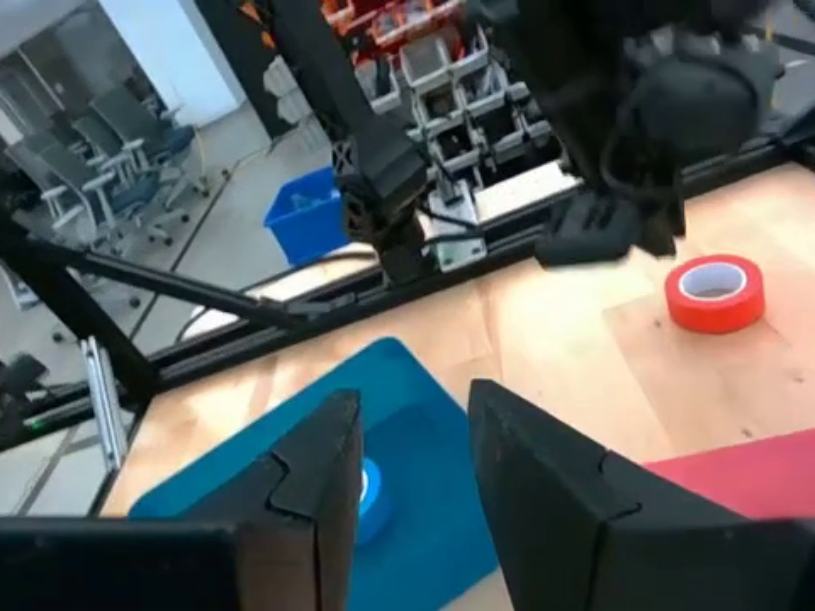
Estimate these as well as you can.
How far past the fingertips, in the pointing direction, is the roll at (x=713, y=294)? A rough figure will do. 0.27m or so.
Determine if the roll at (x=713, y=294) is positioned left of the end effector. No.
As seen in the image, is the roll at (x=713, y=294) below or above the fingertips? In the image, the roll at (x=713, y=294) is above the fingertips.
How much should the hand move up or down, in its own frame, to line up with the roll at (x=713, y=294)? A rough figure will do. The gripper should go 0.07m down.
